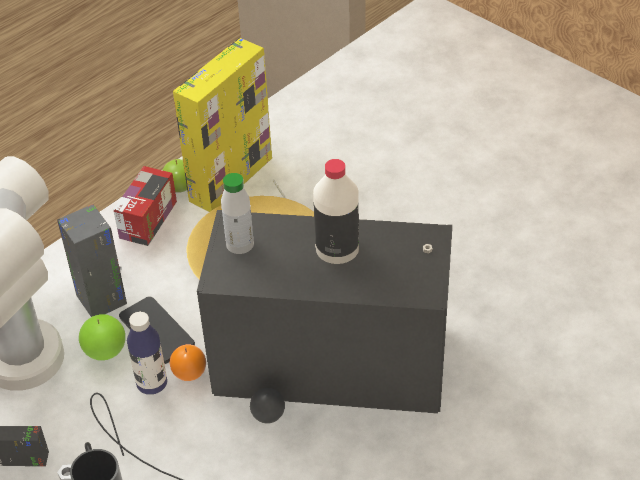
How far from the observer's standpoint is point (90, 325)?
6.826 ft

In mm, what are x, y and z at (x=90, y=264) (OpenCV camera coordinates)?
(-384, 41, 2093)

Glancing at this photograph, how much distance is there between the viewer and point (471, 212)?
2340 mm

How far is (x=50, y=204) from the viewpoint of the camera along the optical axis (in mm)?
3620

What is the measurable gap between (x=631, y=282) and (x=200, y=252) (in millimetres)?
771

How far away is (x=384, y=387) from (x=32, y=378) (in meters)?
0.58

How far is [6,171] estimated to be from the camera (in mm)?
2076

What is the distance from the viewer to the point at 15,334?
6.620 ft

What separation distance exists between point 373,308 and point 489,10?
3.632 ft

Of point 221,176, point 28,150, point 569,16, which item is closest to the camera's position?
point 221,176

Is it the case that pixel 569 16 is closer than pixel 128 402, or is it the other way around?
pixel 128 402

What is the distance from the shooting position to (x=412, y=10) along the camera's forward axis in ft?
9.16

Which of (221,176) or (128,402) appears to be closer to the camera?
(128,402)

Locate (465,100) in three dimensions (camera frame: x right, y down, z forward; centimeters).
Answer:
(29.9, -28.7, 256.8)

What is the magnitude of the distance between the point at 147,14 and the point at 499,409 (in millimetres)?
2621

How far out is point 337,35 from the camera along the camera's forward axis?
11.413 ft

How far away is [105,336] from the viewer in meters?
2.07

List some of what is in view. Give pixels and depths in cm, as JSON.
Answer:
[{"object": "ball", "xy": [267, 405], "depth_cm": 197.8}]
